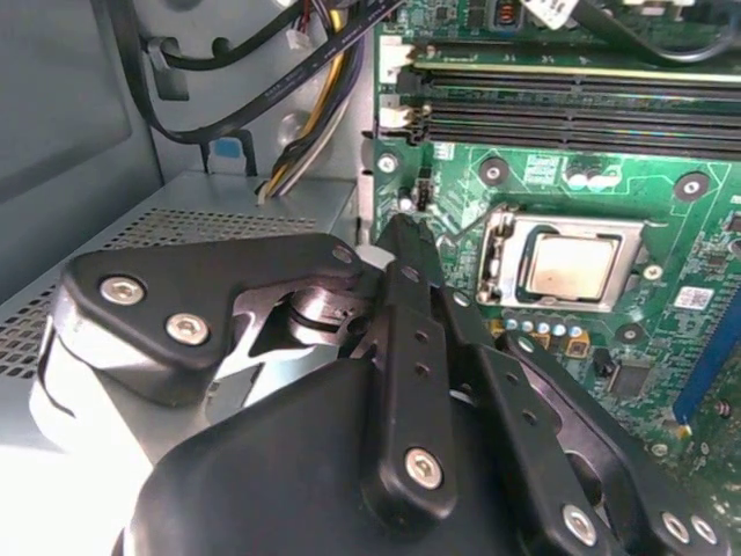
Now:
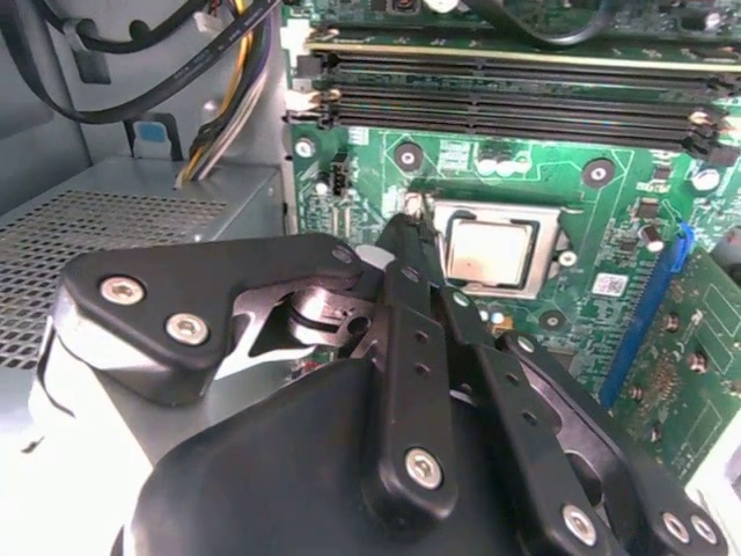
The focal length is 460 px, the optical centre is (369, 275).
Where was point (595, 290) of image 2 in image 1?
[677, 303]
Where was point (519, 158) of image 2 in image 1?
[609, 172]
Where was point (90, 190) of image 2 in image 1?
[175, 208]
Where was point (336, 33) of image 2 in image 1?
[433, 49]
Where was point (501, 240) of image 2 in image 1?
[585, 254]
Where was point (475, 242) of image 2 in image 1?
[558, 257]
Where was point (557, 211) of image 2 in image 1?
[640, 224]
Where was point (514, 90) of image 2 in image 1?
[610, 105]
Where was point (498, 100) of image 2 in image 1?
[594, 115]
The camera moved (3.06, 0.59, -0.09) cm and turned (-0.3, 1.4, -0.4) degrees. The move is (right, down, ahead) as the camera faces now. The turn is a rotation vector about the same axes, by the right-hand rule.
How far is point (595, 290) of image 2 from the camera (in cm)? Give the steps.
Same point in image 1: (677, 303)
Lens distortion: small
Corrected for the turn = (677, 303) rotated by (0.3, -1.4, 0.4) degrees = (661, 302)
Disparity in x = 661 − 595 = 66 px
Pixels from centre = 661 − 369 = 292 px
Depth = (focal length × move right − pixels from centre × move ahead) ÷ disparity = (460 × 3.06 − 292 × (-0.09)) ÷ 66 = (1407.6 − (-26.28)) ÷ 66 = 1433.88 ÷ 66 = 21.7 cm
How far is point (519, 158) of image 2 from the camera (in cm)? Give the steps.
Same point in image 1: (609, 172)
Lens distortion: small
Corrected for the turn = (609, 172) rotated by (0.3, -1.4, 0.4) degrees = (596, 172)
Disparity in x = 596 − 519 = 77 px
Pixels from centre = 596 − 369 = 227 px
Depth = (focal length × move right − pixels from centre × move ahead) ÷ disparity = (460 × 3.06 − 227 × (-0.09)) ÷ 77 = (1407.6 − (-20.43)) ÷ 77 = 1428.03 ÷ 77 = 18.5 cm
